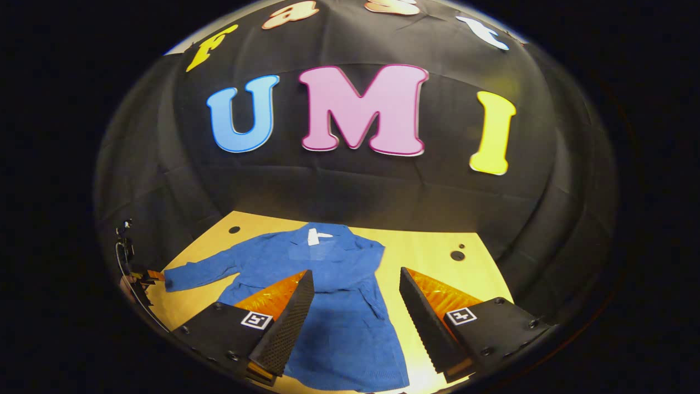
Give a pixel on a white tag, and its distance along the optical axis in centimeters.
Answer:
(314, 237), 58.5 centimeters

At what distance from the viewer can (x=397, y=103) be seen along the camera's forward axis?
401 millimetres

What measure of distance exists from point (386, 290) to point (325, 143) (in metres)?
0.493

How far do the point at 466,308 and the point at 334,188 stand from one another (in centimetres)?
55.4

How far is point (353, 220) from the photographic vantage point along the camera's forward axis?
2.157ft

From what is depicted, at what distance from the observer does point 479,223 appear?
565mm

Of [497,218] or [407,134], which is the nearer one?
[407,134]

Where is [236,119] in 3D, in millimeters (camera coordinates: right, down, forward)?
(-402, -314, 477)

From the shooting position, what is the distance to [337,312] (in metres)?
0.308

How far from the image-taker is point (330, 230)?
62.2cm

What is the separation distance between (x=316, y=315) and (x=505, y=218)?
30.66 inches

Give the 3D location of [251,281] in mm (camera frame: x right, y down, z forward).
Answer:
(-260, 249, 363)

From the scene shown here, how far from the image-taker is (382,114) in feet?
1.404

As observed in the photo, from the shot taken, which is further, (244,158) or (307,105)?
(244,158)

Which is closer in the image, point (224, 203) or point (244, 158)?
point (244, 158)

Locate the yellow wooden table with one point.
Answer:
(440, 241)

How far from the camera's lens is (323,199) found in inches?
24.75

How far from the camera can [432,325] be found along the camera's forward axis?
0.064 metres

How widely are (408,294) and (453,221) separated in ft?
1.927

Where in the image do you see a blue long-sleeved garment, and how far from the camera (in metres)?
(341,320), 0.288 metres
